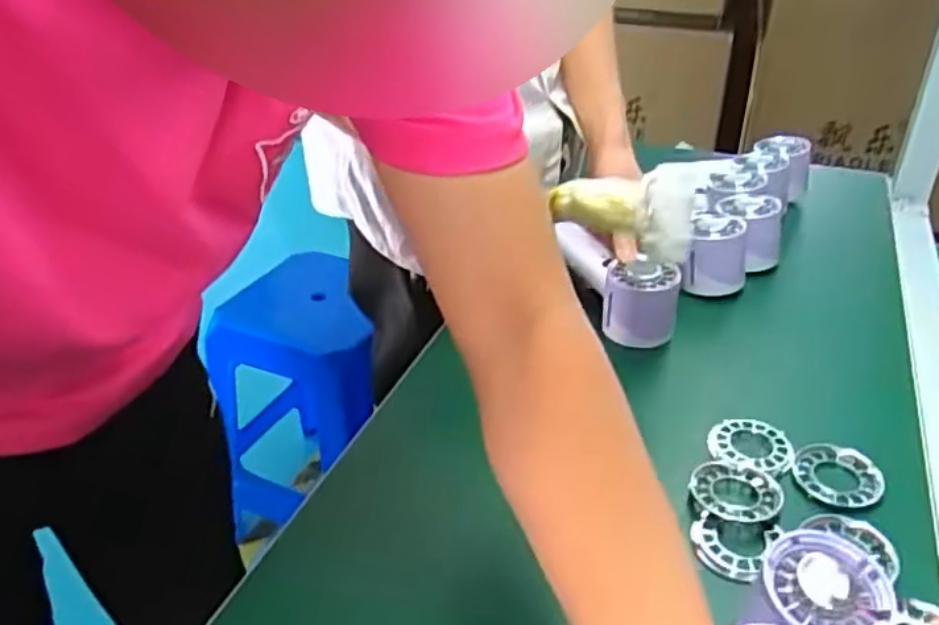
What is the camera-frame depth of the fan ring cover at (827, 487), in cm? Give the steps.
Opposite edges: (791, 468), (885, 486)
Actual size across the line of sight ≈ 6.8 cm
Size in the image = √((885 - 791)² + (486 - 468)²) = 96 px
Focal length ≈ 760 px
Depth = focal length · actual size / size in the image = 760 · 6.8 / 96 = 53.8 cm
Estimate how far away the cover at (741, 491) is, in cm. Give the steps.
Opposite edges: (688, 482), (783, 507)
Actual size across the line of sight ≈ 6.8 cm
Size in the image = √((783 - 688)² + (507 - 482)²) = 98 px
Depth = focal length · actual size / size in the image = 760 · 6.8 / 98 = 52.7 cm
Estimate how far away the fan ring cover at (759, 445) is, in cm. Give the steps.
Opposite edges: (707, 432), (795, 457)
Actual size across the line of sight ≈ 6.8 cm
Size in the image = √((795 - 707)² + (457 - 432)²) = 91 px
Depth = focal length · actual size / size in the image = 760 · 6.8 / 91 = 56.8 cm
